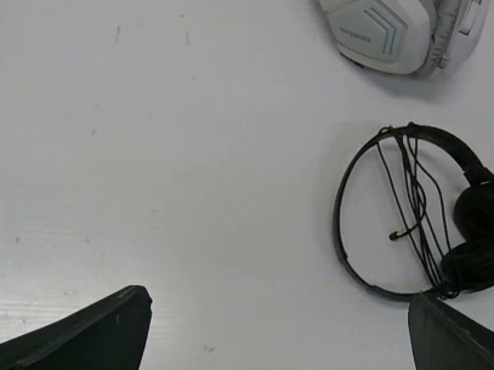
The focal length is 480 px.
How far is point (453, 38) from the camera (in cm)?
44.6
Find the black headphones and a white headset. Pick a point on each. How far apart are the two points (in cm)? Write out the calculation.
Black headphones: at (492, 210), depth: about 44.8 cm
White headset: at (406, 11), depth: about 42.7 cm
Difference across the image: about 19.8 cm
Depth difference = 44.8 - 42.7 = 2.1 cm
Straight-line distance = sqrt(difference across the image^2 + depth difference^2) = sqrt(19.8^2 + 2.1^2) = 19.9 cm
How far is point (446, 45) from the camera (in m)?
0.451
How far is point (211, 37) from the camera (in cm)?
46.6
